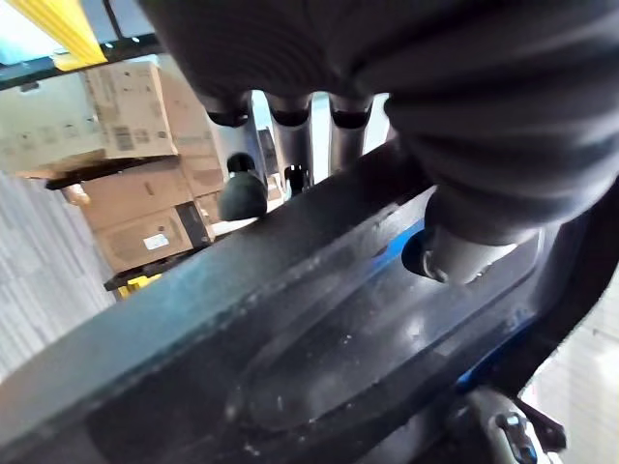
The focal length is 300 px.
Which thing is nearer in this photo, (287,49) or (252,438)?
(287,49)

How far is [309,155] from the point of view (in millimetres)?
145

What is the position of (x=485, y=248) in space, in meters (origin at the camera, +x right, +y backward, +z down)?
(0.045, -0.081, 0.000)

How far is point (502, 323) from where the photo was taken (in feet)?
0.670

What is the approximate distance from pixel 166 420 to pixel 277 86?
0.112 m

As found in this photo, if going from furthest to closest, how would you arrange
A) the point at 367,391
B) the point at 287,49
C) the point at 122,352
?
the point at 367,391 → the point at 122,352 → the point at 287,49

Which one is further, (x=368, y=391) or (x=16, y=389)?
(x=368, y=391)

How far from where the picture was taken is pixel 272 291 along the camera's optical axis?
93 millimetres

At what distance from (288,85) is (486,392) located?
0.715ft

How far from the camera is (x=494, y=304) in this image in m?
0.190

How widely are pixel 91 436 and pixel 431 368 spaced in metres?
0.167

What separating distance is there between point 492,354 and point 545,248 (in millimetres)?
82

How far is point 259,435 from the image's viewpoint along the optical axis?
0.424 ft

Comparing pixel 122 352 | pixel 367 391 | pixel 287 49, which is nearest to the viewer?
pixel 287 49

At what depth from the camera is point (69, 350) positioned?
102mm

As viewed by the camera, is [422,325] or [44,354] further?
[422,325]

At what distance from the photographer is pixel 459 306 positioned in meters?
0.172

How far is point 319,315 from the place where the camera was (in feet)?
0.380

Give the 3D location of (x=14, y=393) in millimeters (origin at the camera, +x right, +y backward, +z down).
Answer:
(-103, -100, 49)

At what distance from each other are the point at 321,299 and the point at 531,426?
15.9cm

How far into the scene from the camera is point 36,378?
0.328 ft

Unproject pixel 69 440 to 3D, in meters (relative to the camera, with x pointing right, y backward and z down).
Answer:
(-0.079, -0.095, 0.061)

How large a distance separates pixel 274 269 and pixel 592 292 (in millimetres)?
233
